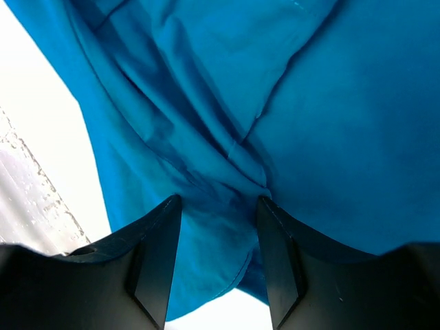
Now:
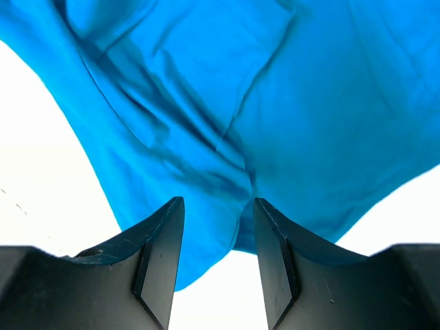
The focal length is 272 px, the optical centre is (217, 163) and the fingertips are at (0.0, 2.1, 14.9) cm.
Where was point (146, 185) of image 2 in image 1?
[143, 186]
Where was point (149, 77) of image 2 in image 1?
[158, 53]
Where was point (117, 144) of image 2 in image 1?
[109, 132]
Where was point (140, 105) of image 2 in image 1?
[137, 87]
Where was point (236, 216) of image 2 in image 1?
[247, 246]
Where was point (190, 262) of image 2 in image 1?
[183, 292]
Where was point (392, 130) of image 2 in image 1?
out of view
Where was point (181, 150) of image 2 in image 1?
[185, 150]
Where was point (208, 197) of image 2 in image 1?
[215, 214]
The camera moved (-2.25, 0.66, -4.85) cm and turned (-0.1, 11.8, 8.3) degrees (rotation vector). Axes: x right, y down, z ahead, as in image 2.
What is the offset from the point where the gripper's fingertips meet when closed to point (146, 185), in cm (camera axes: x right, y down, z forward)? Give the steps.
Match in image 1: (143, 186)
Lens distortion: small
Without the rotation = (143, 186) rotated by (0.1, -11.8, -8.3) degrees = (83, 203)
Parallax in x = 83 - 146 = -63 px
Pixels from centre = 83 - 217 = -134 px
Depth = (focal length * move right - pixels from centre * move ahead) / parallax = (272 * (-2.25) - (-134) * (-4.85)) / (-63) = (-612 - 649.9) / (-63) = -1261.9 / (-63) = 20.0 cm
Right of the camera = (x - centre x) * depth / focal length = (146 - 217) * 20.0 / 272 = -5.2 cm
Down from the camera = (y - centre y) * depth / focal length = (185 - 163) * 20.0 / 272 = 1.6 cm
From the fingertips = (right, down, depth) - fingertips = (-5.2, 1.6, 20.0) - (0.0, 2.1, 14.9) = (-5.2, -0.5, 5.1) cm
If I closed now, would that point be between the fingertips? no
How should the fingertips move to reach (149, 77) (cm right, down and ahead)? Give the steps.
Match in image 1: (158, 53)
Lens distortion: small
Without the rotation = (158, 53) rotated by (0.1, -11.8, -8.3) degrees = (79, 59)
Parallax in x = 79 - 149 = -70 px
Pixels from centre = 79 - 217 = -138 px
Depth = (focal length * move right - pixels from centre * move ahead) / parallax = (272 * (-2.25) - (-138) * (-4.85)) / (-70) = (-612 - 669.3) / (-70) = -1281.3 / (-70) = 18.3 cm
Right of the camera = (x - centre x) * depth / focal length = (149 - 217) * 18.3 / 272 = -4.6 cm
Down from the camera = (y - centre y) * depth / focal length = (77 - 163) * 18.3 / 272 = -5.8 cm
From the fingertips = (right, down, depth) - fingertips = (-4.6, -5.8, 18.3) - (0.0, 2.1, 14.9) = (-4.6, -7.9, 3.4) cm
If I closed now, would that point be between the fingertips? no
